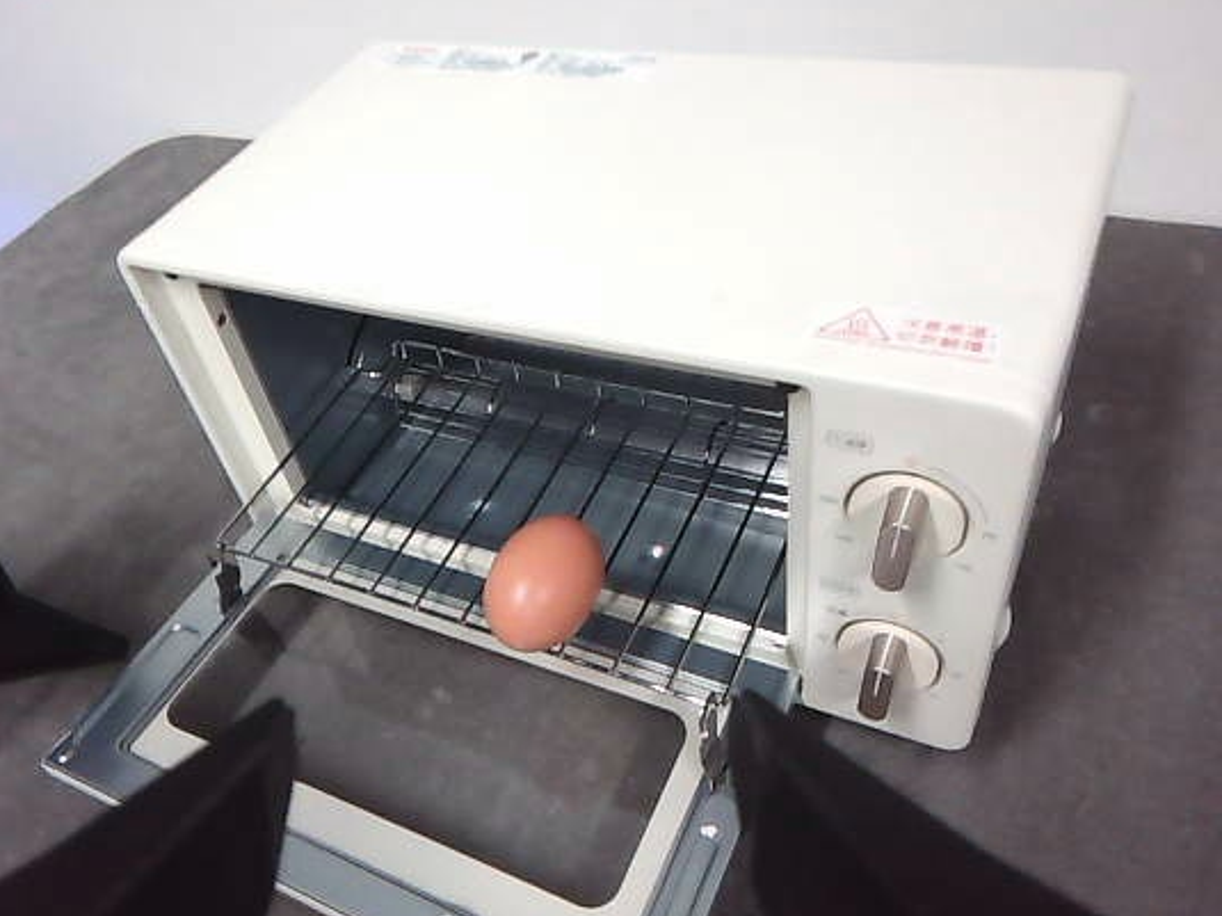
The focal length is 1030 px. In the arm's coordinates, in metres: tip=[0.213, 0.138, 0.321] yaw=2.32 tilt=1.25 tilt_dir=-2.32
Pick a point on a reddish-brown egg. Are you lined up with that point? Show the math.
Reddish-brown egg: at (547, 579)
Where the gripper would land, going straight down: below the picture
Gap right in the picture ≈ -0.026 m
Gap up in the picture ≈ 0.211 m
Picture right, in the arm's axes = (cos(yaw), sin(yaw)) = (cos(2.32), sin(2.32)) = (-0.681, 0.732)
Picture up, in the arm's axes = (-sin(yaw), cos(yaw)) = (-0.732, -0.681)
Move = gap right × picture right + gap up × picture up = -0.026 × (-0.681, 0.732) + 0.211 × (-0.732, -0.681) = (-0.137, -0.163) m
New position = tip + move = (0.213, 0.138) + (-0.137, -0.163) = (0.076, -0.025) m
Distance to move = √((-0.137)² + (-0.163)²) = 0.213 m
Lined up (within 0.02 m)? 0.213 ≥ 0.02, so no
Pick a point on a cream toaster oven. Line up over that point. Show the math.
Cream toaster oven: at (720, 188)
Where the gripper would land, going straight down: below the picture
Gap right in the picture ≈ 0.064 m
Gap up in the picture ≈ 0.293 m
Picture right, in the arm's axes = (cos(yaw), sin(yaw)) = (cos(2.32), sin(2.32)) = (-0.681, 0.732)
Picture up, in the arm's axes = (-sin(yaw), cos(yaw)) = (-0.732, -0.681)
Move = gap right × picture right + gap up × picture up = 0.064 × (-0.681, 0.732) + 0.293 × (-0.732, -0.681) = (-0.258, -0.153) m
New position = tip + move = (0.213, 0.138) + (-0.258, -0.153) = (-0.045, -0.015) m
Distance to move = √((-0.258)² + (-0.153)²) = 0.300 m
Lined up to begin with (within 0.02 m)? 0.300 ≥ 0.02, so no
